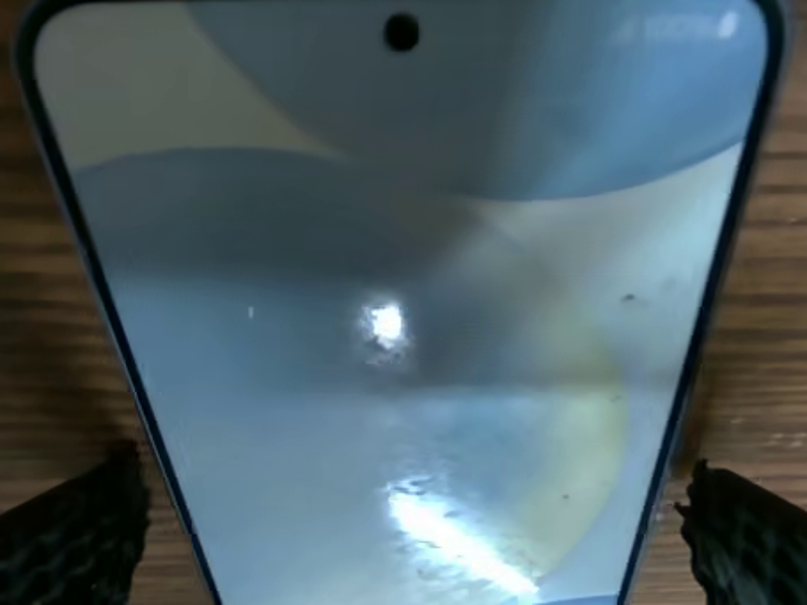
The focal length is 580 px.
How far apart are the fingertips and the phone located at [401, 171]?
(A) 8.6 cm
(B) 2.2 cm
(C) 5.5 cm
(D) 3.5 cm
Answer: (C)
